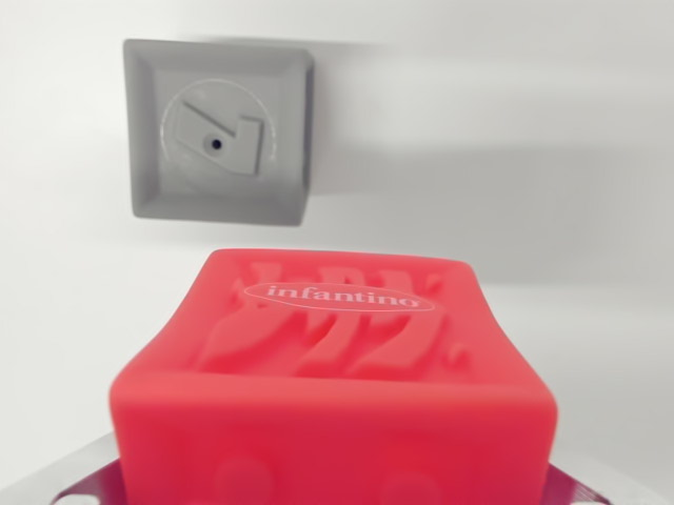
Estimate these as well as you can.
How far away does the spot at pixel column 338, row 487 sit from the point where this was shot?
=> It's roughly 72mm from the lens.
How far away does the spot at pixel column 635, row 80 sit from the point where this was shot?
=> It's roughly 210mm from the lens.
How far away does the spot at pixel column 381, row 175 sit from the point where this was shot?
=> It's roughly 221mm from the lens.
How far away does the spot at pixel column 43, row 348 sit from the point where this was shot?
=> It's roughly 245mm from the lens.
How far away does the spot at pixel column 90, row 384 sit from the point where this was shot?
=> It's roughly 250mm from the lens.
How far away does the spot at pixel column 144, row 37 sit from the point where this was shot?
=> It's roughly 206mm from the lens.
